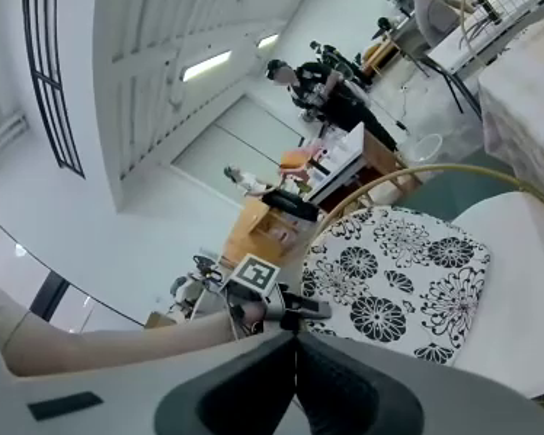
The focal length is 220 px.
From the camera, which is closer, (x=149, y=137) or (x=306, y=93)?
(x=306, y=93)

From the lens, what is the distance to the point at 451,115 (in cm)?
156.9

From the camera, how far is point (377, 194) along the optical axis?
194.1cm

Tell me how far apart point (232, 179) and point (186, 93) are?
1.84m

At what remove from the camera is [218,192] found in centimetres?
389.6

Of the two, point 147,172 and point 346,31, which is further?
point 346,31

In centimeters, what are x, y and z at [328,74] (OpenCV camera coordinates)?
(46.2, -125.0, 169.4)

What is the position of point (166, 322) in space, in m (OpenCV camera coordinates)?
(-1.242, 1.194, 2.303)

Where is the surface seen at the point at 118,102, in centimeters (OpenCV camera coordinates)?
(-170.5, -126.3, 205.4)

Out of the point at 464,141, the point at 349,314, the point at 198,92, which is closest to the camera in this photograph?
the point at 349,314

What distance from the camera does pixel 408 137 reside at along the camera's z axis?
6.752 ft

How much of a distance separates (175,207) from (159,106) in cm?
153.6

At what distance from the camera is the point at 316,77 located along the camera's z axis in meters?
1.70

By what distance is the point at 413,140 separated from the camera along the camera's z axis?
194.6 centimetres

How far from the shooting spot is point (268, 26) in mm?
3937

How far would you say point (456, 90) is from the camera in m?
1.63

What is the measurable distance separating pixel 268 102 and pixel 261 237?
3.96 metres

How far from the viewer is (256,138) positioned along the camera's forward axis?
499.1 cm

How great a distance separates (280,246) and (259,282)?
125.24 inches

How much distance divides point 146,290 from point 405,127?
3924mm

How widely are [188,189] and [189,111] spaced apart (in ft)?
5.42

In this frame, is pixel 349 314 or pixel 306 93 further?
pixel 306 93

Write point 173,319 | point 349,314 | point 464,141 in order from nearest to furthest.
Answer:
point 349,314 < point 464,141 < point 173,319
